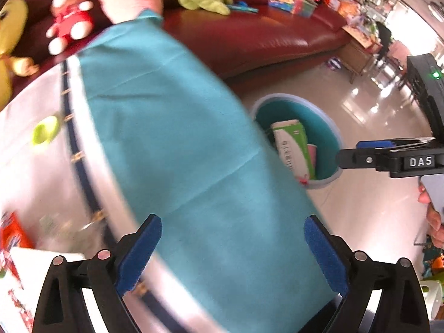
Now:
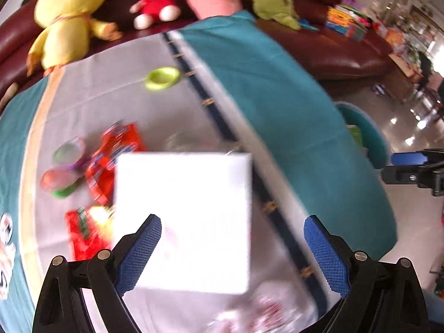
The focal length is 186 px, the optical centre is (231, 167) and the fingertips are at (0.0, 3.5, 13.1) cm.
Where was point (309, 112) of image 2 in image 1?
[201, 138]
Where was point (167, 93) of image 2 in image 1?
[47, 152]
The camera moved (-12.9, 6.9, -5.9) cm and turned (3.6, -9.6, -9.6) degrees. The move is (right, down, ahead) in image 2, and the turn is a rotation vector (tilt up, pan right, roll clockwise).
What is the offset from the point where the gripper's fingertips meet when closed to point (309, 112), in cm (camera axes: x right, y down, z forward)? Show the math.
In image 1: (201, 138)
Lens distortion: too large to triangulate
Depth by eye ≈ 29.3 cm
Right of the camera ≈ 13.6 cm
Down from the camera ≈ -9.5 cm
From the fingertips = (right, down, depth) - fingertips = (13.6, -9.5, 29.3) - (0.0, 3.5, 13.1) = (13.6, -13.0, 16.2) cm
Between the fingers? no
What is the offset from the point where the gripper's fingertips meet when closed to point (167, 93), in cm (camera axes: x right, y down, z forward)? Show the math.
In image 1: (47, 152)
Lens distortion: too large to triangulate
Depth by eye ≈ 27.0 cm
Right of the camera ≈ -10.3 cm
Down from the camera ≈ -11.9 cm
From the fingertips = (right, down, depth) - fingertips = (-10.3, -11.9, 27.0) - (0.0, 3.5, 13.1) = (-10.3, -15.4, 13.9) cm
Between the fingers? no
